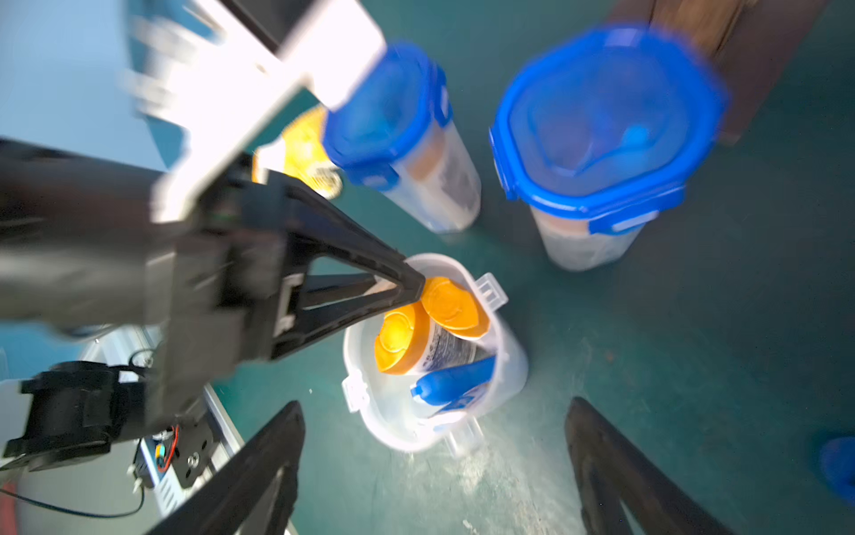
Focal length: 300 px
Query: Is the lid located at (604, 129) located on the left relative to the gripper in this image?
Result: no
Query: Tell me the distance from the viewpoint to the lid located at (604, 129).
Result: 14.0cm
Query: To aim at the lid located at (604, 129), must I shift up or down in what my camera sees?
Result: up
